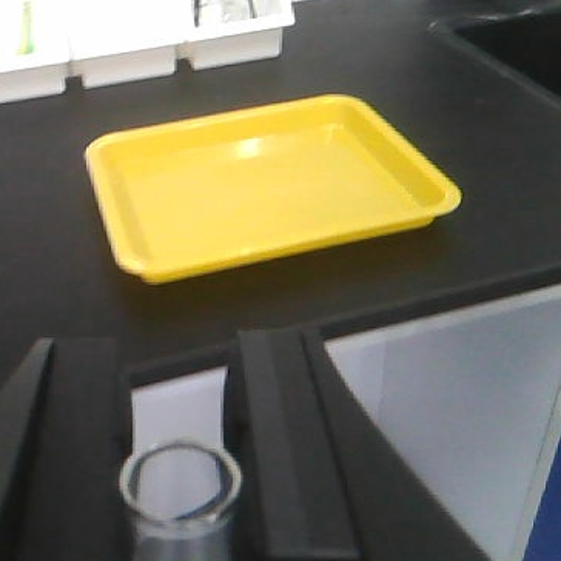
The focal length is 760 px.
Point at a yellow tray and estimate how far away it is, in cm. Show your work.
Position in the image: (219, 191)
Edges: (102, 215), (412, 148)
Apparent size = sqrt((412 - 102)^2 + (215 - 148)^2) = 317 px
Real size ≈ 33.2 cm
Depth = focal length * real size / apparent size = 760 * 33.2 / 317 = 79.6 cm
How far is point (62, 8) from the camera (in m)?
1.014
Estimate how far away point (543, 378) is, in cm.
85.8
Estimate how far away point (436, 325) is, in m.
0.670
